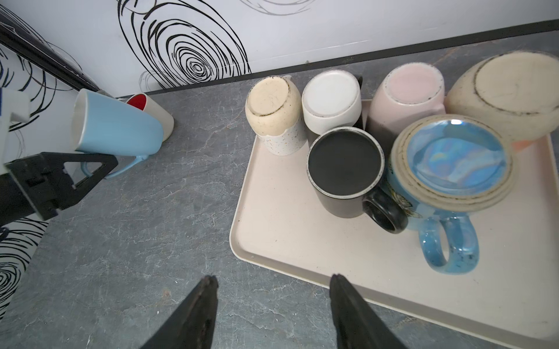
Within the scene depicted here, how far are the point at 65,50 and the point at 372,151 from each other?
33.20 inches

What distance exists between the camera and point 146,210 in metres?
0.42

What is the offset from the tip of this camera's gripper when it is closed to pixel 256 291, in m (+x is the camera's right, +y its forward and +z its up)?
(-0.023, 0.194, -0.113)

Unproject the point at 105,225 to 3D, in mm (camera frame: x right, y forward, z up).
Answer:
(-388, 453, -114)

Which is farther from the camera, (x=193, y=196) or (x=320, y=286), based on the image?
(x=193, y=196)

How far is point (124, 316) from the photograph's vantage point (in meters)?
0.35

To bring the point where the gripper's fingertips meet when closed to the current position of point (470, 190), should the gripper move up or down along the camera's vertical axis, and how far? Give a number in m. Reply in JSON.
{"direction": "up", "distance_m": 0.038}

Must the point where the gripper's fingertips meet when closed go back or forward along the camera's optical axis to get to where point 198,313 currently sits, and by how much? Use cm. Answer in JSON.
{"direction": "back", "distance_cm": 2.3}

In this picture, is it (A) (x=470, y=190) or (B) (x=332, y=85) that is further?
(B) (x=332, y=85)

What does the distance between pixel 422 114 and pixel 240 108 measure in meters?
0.33

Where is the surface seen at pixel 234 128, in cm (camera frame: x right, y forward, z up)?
(-8.2, 41.5, 9.0)

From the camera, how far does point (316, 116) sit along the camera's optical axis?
0.23 meters

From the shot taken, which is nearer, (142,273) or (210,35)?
(142,273)

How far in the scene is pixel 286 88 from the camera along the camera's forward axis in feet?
0.89

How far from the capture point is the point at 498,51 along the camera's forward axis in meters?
0.28

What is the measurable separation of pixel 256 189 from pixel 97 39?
0.57 metres

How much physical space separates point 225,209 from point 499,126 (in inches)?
14.15

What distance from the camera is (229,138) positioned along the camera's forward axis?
0.41 meters

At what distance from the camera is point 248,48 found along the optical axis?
1.433ft

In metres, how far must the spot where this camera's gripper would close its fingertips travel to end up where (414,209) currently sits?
0.16

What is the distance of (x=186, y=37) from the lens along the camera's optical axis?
0.45 m

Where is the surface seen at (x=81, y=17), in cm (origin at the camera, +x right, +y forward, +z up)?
(-44.4, 45.3, 34.0)

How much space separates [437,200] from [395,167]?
38 millimetres

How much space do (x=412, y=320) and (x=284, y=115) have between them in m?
0.28

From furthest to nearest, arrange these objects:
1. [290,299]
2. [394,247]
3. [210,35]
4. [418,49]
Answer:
[210,35] → [418,49] → [290,299] → [394,247]

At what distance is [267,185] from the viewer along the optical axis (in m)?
0.34

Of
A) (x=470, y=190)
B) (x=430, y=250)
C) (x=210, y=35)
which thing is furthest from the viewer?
(x=210, y=35)
